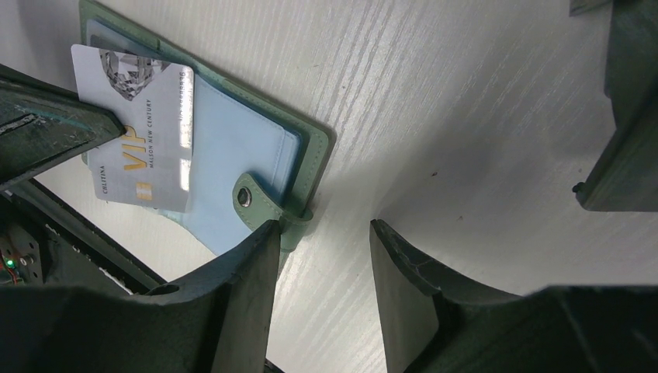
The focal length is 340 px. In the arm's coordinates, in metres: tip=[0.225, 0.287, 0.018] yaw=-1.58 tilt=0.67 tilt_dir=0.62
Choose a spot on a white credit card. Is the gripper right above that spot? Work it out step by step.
White credit card: at (138, 85)
Going straight down, the gripper lands at: (334, 214)
Error right in the image ≈ -0.096 m
Error up in the image ≈ 0.057 m
Image right, in the arm's axes = (cos(yaw), sin(yaw)) = (cos(-1.58), sin(-1.58)) = (-0.009, -1.000)
Image up, in the arm's axes = (-sin(yaw), cos(yaw)) = (1.000, -0.009)
Move = error right · image right + error up · image up = -0.096 · (-0.009, -1.000) + 0.057 · (1.000, -0.009) = (0.058, 0.095) m
New position = tip + move = (0.225, 0.287) + (0.058, 0.095) = (0.283, 0.382) m
Distance to move = √(0.058² + 0.095²) = 0.111 m
Lined up (within 0.02 m)? 0.111 ≥ 0.02, so no
